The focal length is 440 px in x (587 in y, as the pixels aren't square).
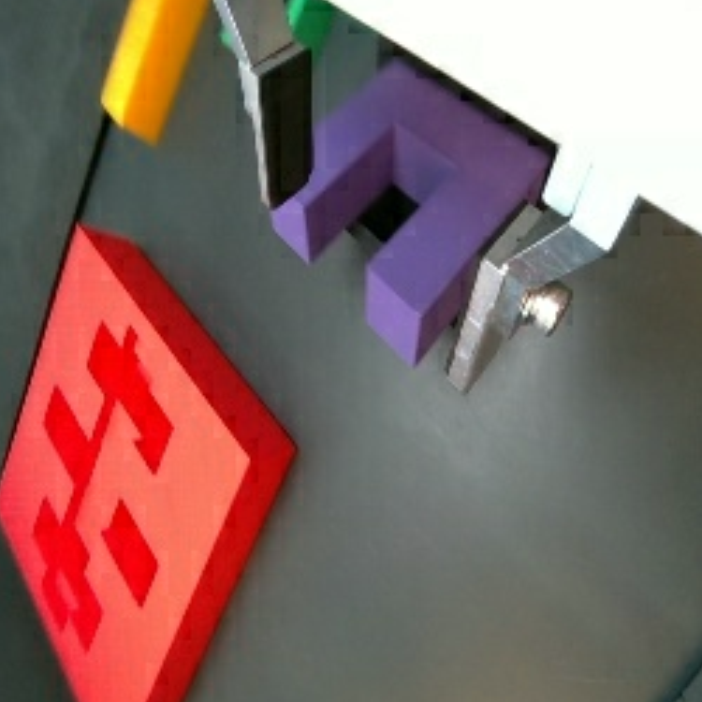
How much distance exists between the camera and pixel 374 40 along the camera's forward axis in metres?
0.296

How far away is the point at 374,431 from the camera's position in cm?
28.8

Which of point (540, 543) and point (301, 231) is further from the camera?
point (540, 543)

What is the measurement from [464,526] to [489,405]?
56mm

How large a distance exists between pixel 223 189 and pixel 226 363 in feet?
0.355

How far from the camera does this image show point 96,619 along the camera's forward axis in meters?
0.350

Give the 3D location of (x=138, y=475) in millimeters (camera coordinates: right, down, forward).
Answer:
(-155, 68, 315)

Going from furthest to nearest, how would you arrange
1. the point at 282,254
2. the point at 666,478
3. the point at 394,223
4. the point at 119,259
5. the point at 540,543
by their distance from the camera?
1. the point at 119,259
2. the point at 282,254
3. the point at 394,223
4. the point at 540,543
5. the point at 666,478

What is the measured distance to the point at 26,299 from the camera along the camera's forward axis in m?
0.453

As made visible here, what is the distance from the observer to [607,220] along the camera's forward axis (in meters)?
0.088

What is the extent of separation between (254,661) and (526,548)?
21.1cm

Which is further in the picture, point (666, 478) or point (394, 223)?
point (394, 223)

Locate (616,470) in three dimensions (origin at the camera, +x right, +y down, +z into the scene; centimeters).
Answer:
(13.5, 4.6, 22.5)

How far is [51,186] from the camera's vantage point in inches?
16.84

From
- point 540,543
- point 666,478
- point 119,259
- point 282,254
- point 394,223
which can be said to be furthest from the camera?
point 119,259

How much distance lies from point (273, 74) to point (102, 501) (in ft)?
1.034

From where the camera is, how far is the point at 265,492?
305 mm

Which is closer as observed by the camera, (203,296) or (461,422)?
(461,422)

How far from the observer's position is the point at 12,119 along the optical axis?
40.3cm

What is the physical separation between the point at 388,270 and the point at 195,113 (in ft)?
0.890

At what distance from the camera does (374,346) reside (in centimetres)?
29.0

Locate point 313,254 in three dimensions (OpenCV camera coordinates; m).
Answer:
(-0.020, -0.038, 0.228)

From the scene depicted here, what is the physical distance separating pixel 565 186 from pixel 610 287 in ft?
0.513
